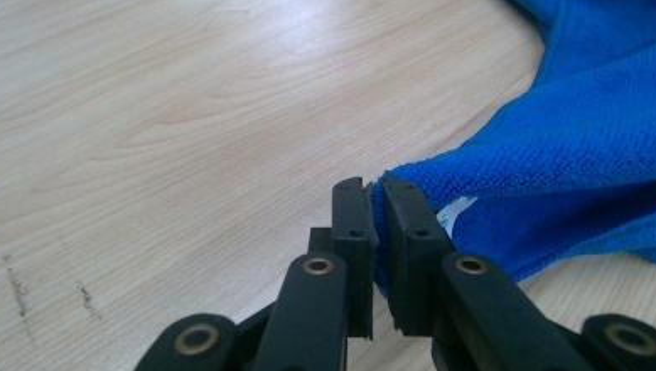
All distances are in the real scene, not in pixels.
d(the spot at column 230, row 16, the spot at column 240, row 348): 225 millimetres
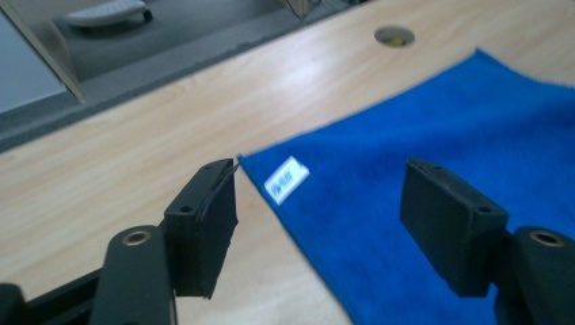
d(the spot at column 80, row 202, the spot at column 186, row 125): 109 millimetres
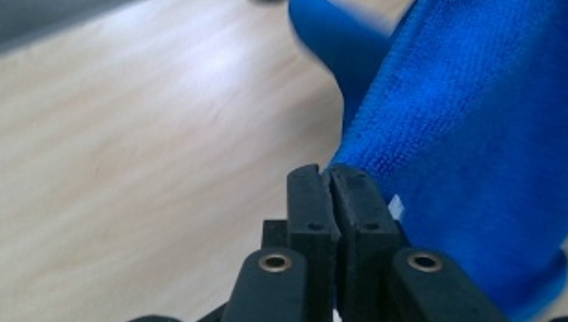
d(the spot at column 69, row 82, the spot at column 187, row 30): 122 millimetres
